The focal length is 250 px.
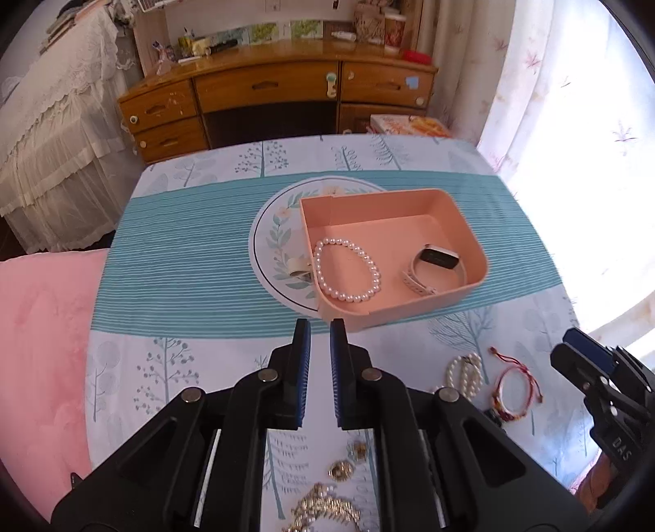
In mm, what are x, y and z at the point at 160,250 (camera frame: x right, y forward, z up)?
(-206, 275, 8)

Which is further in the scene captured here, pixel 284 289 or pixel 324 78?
pixel 324 78

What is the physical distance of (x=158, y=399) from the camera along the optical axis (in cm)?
17.9

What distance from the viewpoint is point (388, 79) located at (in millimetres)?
673

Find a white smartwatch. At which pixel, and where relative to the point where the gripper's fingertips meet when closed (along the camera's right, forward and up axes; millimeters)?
(440, 258), offset (129, 119, 33)

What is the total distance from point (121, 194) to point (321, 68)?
0.97 meters

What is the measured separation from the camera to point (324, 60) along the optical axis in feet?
2.03

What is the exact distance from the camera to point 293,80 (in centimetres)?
67.2

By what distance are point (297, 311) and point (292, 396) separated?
0.551ft

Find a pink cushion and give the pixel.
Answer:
[41, 348]

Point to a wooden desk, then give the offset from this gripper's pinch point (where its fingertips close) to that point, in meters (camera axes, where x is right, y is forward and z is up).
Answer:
(266, 86), offset (-0.180, 0.553, 0.601)

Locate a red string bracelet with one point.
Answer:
(528, 381)

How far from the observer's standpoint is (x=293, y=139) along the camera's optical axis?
1.328ft

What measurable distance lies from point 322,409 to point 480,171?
0.45 m

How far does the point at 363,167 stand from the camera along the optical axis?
1.181ft

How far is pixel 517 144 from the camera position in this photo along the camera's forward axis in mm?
413

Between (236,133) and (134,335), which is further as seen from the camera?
(236,133)

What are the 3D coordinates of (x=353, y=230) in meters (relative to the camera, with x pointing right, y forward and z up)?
(0.037, 0.289, 0.031)

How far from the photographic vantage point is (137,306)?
0.761 feet

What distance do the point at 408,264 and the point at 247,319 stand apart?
178 millimetres

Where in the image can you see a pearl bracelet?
[324, 282]

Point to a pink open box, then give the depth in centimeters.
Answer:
[382,235], 28.6 centimeters

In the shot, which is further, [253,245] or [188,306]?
[253,245]
